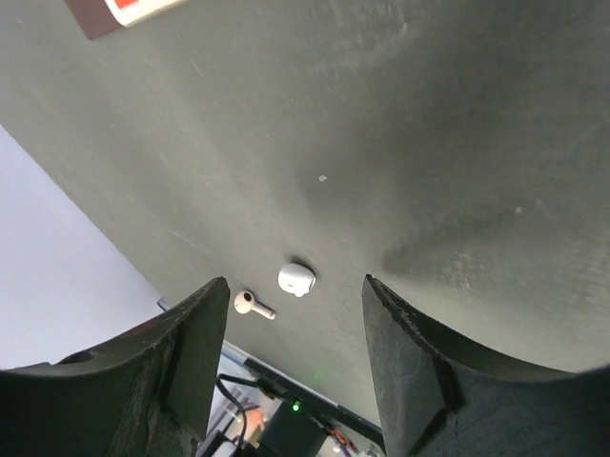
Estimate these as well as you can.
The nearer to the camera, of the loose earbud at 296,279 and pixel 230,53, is pixel 230,53.
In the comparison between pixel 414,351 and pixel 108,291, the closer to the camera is pixel 414,351.
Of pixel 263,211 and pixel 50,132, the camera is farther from pixel 50,132.
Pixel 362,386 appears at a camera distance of 280mm.
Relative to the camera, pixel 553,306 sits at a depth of 111mm.
